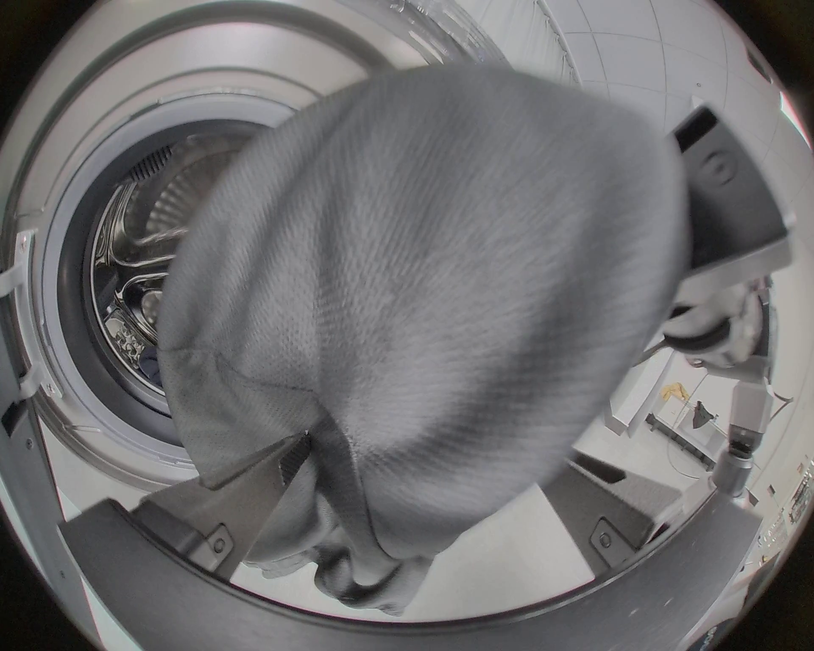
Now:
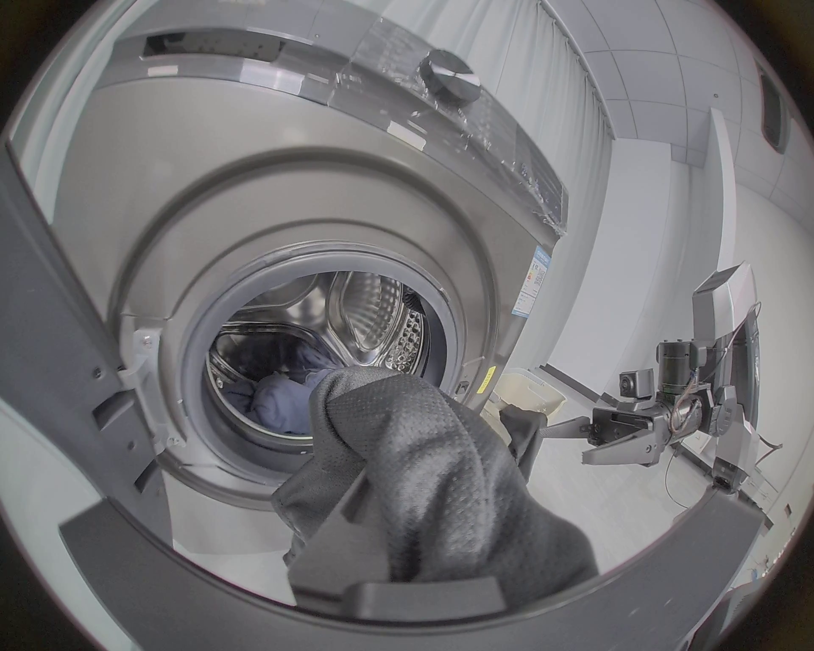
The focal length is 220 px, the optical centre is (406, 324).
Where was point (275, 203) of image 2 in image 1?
out of view
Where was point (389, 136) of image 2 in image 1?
out of view
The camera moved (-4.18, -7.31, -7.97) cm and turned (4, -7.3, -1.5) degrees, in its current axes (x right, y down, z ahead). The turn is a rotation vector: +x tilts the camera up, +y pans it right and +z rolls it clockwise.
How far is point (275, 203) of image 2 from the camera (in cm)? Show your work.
Match in image 1: out of view, so can't triangulate
Depth by eye ≈ 12.9 cm
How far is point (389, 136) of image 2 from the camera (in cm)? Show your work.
Match in image 1: out of view, so can't triangulate
Depth by eye ≈ 13.5 cm
